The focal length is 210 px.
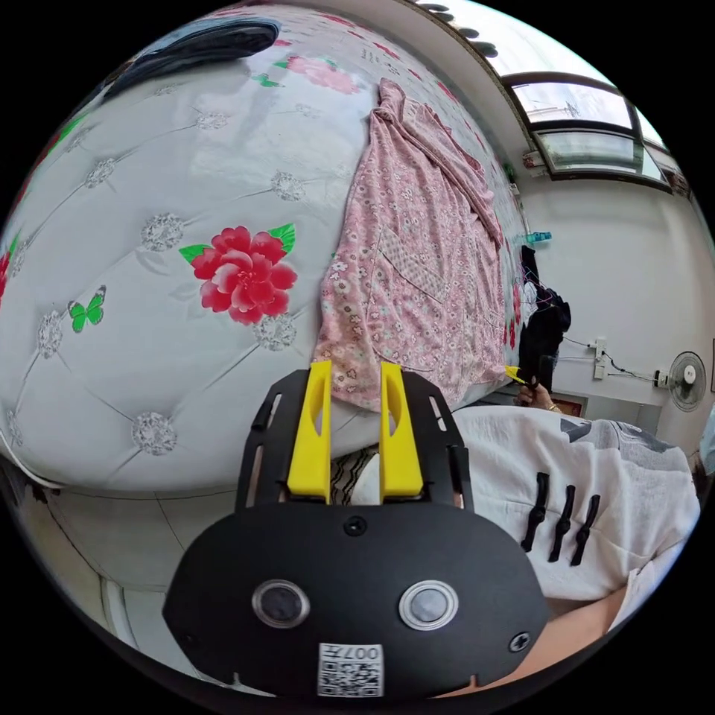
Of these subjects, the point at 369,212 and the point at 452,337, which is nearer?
the point at 369,212

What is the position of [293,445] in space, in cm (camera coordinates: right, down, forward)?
(-2.5, 3.0, 7.3)

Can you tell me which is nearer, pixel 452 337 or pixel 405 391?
pixel 405 391

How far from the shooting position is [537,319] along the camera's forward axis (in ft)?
2.851

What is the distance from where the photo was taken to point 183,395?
0.383 feet

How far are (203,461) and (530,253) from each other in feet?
5.307

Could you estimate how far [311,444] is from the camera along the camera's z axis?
0.074 meters

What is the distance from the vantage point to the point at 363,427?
0.757 feet

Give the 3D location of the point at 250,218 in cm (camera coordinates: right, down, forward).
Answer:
(-9.1, -12.0, 13.5)

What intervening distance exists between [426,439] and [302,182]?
0.774 feet

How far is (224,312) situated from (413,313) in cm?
20.4

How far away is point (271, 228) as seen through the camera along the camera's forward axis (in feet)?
0.482

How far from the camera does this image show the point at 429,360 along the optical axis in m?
0.272

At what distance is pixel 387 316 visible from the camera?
21.7 centimetres

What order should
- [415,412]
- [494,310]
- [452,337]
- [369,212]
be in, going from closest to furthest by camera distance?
1. [415,412]
2. [369,212]
3. [452,337]
4. [494,310]

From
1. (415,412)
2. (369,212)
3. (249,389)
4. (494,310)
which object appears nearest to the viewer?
(415,412)

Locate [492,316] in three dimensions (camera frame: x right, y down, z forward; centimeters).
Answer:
(33.7, -12.1, 46.7)

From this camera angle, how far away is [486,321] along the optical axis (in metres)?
0.429

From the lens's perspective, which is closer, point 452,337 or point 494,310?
point 452,337

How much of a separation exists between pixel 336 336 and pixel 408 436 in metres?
0.125

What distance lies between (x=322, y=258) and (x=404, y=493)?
0.192m

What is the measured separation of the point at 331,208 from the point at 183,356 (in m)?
0.192

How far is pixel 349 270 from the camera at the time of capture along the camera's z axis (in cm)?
18.1
